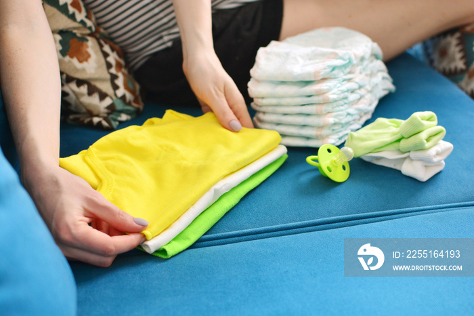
End to end, the green baby garment at pixel column 397, row 134 spans about 4.8 in.
Measured along its longest side, the larger of the folded baby clothes at pixel column 167, row 163 and the green pacifier at pixel column 332, row 162 is the folded baby clothes.
The white baby sock at pixel column 414, row 160 lies at roughly 21.6 in from the camera.
The physical length of the white baby sock at pixel column 414, row 160 comes to roughly 4.3 in.
The green pacifier at pixel column 332, row 162 is approximately 1.5 in in width.
